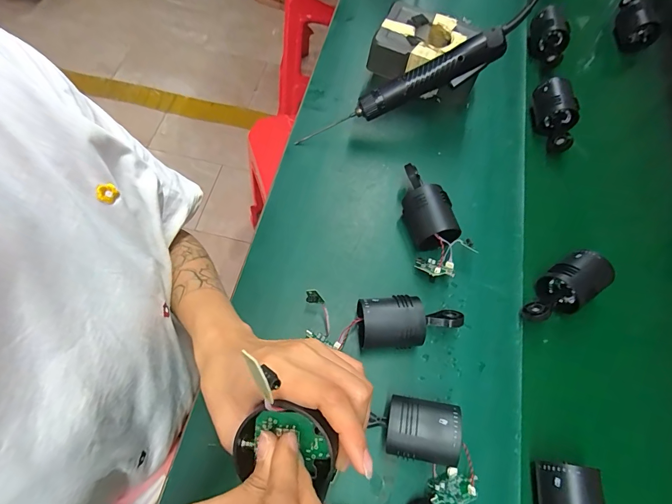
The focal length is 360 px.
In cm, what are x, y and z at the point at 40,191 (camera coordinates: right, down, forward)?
(-17.3, -3.5, 21.3)

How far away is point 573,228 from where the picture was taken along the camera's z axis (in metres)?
1.06

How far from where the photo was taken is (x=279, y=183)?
0.50m

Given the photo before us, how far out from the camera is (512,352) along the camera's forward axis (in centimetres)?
41.6

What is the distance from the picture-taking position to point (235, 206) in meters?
1.34

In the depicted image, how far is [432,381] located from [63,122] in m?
0.40

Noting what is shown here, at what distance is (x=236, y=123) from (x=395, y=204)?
1.25 meters

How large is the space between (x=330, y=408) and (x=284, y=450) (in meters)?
0.03

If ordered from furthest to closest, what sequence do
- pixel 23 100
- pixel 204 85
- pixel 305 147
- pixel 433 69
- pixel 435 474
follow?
pixel 204 85, pixel 305 147, pixel 433 69, pixel 435 474, pixel 23 100

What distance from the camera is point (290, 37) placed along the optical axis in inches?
53.14

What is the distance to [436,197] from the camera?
44.4 centimetres

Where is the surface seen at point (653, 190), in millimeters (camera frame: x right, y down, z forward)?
(785, -150, 910)

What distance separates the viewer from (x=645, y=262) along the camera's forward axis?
2.679 ft

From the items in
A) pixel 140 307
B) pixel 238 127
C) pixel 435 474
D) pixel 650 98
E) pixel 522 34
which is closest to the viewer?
pixel 140 307

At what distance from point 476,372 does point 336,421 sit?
0.28 meters

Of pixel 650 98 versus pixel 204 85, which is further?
pixel 204 85

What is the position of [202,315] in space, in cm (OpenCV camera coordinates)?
(-10.6, 5.1, 28.5)

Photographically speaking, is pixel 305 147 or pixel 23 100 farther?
pixel 305 147

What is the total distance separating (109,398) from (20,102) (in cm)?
19.1

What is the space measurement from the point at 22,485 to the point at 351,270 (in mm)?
341

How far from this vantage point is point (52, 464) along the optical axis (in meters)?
0.21

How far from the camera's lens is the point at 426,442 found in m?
0.32

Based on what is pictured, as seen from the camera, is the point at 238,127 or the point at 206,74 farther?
the point at 206,74
